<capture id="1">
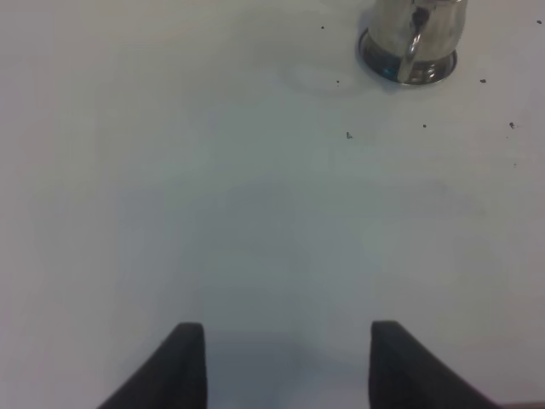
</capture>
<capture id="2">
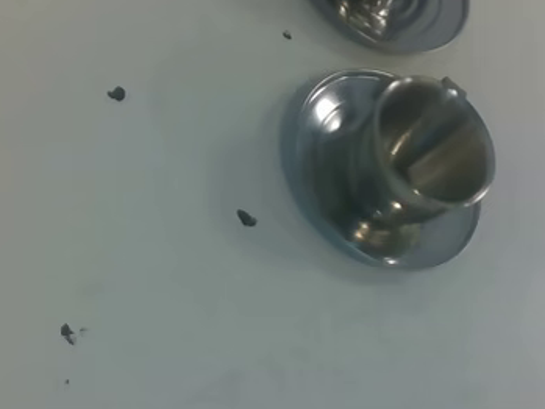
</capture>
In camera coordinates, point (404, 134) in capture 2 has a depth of 16 inches.
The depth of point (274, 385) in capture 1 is 13 inches.
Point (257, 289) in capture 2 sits 14 inches from the camera.
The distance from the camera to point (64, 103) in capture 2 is 14 inches.
